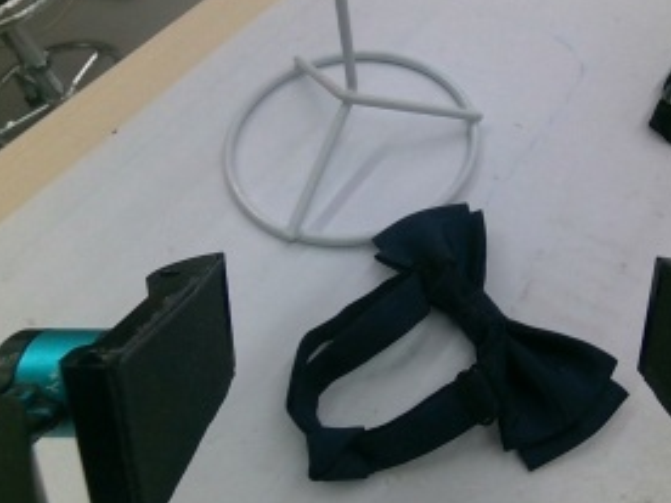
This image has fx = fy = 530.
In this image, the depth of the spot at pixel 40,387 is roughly 7.7cm.
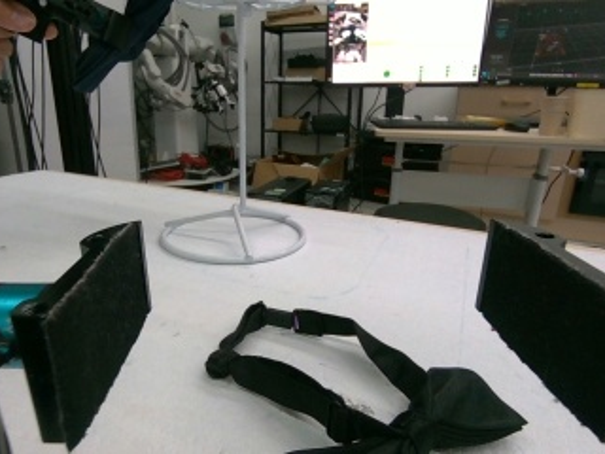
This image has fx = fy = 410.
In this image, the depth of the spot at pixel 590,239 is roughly 231.2cm.
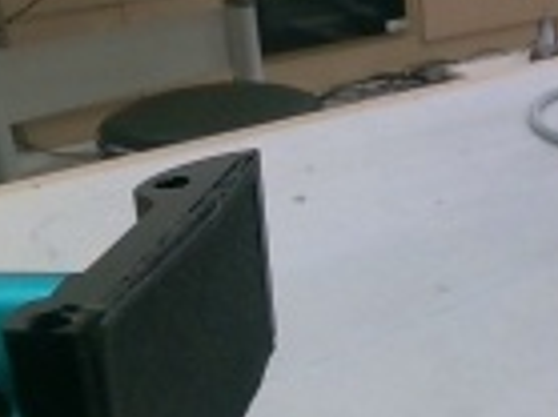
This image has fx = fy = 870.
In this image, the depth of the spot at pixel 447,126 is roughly 42.3cm.
